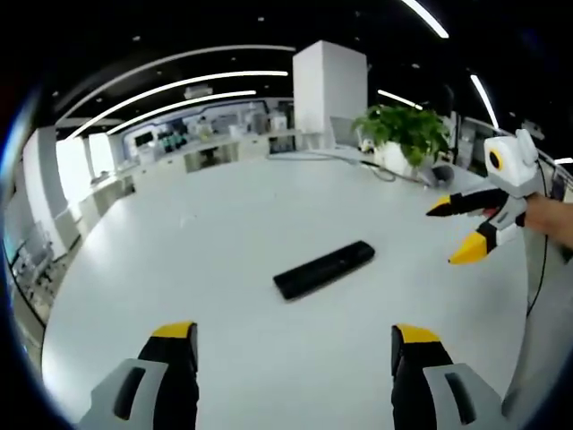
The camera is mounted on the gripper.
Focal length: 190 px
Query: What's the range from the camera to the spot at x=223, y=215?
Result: Measured from the camera, the spot at x=223, y=215 is 0.403 metres away.
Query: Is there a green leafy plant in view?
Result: Yes, there's a green leafy plant toward the back right.
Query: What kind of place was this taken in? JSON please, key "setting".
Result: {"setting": "indoor office or lab"}
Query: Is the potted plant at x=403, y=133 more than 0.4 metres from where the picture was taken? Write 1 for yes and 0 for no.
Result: 1
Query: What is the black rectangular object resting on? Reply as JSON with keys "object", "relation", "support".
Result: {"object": "black rectangular object", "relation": "on", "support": "white table"}
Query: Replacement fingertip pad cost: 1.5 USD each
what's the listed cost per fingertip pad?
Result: 1.5 USD each
